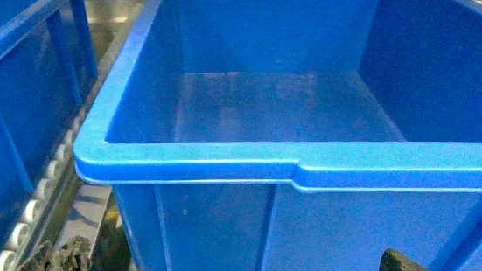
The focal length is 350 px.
Operator: Along the line the hand is pointing, how far ahead of the fingertips does the empty blue box near (272, 168) lie?
Robot: 7.5 cm
Operator: Left/right offset of the empty blue box near (272, 168) with respect to the end effector?
Robot: 2.6 cm to the right
